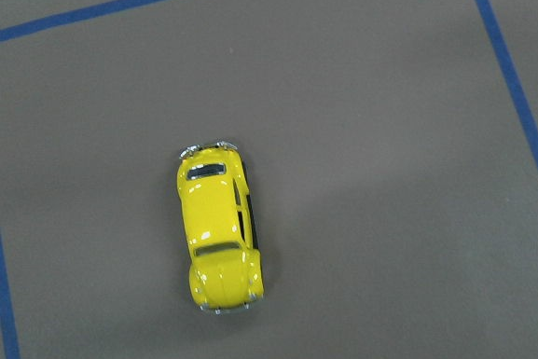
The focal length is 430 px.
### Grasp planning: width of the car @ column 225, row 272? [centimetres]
around 4.8 centimetres

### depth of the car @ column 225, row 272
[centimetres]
around 28.2 centimetres

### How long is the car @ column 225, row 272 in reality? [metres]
around 0.118 metres

